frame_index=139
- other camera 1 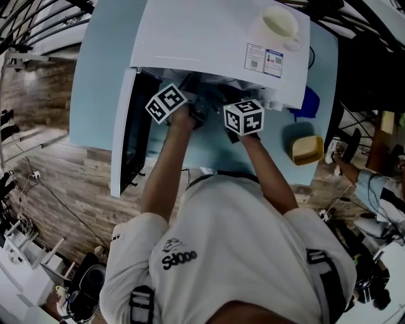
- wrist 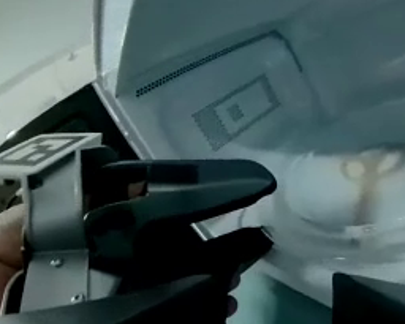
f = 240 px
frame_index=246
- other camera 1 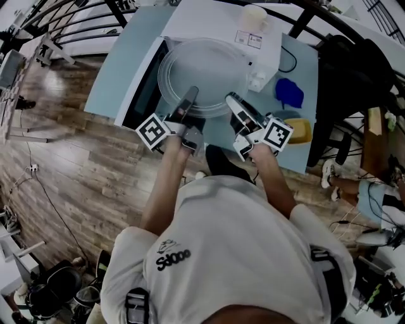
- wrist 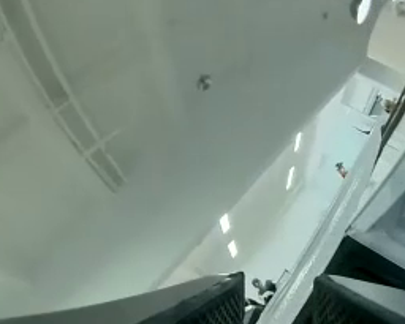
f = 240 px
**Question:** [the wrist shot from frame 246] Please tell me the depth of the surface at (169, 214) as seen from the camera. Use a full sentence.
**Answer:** The scene depth at the surface at (169, 214) is 120.3 inches.

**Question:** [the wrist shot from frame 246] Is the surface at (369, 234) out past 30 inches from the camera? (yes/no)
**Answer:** No

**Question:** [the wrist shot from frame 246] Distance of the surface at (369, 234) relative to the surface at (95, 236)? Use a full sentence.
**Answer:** The Euclidean distance from the surface at (95, 236) to the surface at (369, 234) measures 124.4 inches.

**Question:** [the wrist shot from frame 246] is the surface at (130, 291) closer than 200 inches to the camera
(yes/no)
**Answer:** Yes

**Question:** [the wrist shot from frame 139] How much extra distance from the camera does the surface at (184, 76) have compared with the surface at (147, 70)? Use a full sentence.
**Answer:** Relative to the camera, the surface at (184, 76) is deeper than the surface at (147, 70) by 1.6 inches.

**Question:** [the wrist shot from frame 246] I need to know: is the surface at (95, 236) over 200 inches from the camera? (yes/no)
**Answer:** No

